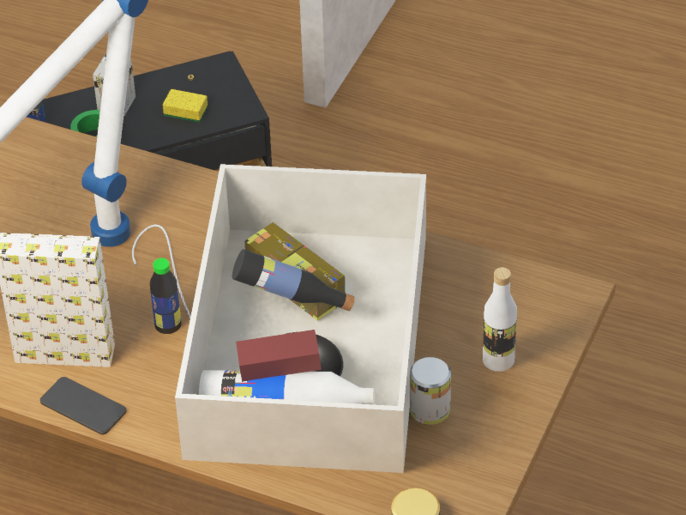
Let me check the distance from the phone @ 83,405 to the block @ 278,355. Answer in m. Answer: 0.40 m
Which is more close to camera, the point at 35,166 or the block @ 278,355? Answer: The block @ 278,355
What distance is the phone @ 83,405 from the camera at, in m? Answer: 4.04 m
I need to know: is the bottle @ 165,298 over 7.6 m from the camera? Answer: No
